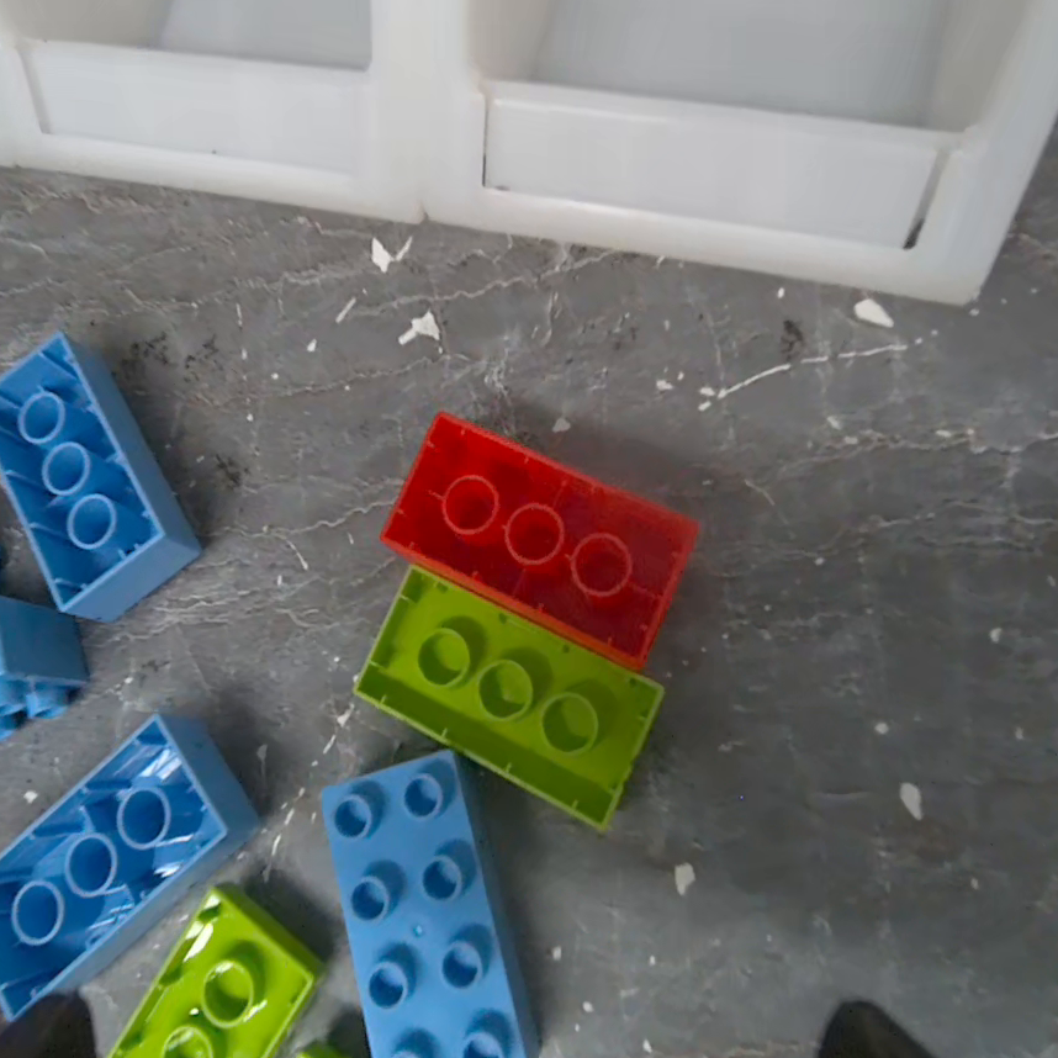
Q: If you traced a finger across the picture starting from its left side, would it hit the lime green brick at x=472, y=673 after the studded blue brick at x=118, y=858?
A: yes
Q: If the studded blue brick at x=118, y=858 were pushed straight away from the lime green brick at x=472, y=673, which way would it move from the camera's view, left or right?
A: left
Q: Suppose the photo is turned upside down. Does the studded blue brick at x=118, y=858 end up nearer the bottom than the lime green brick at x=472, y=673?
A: no
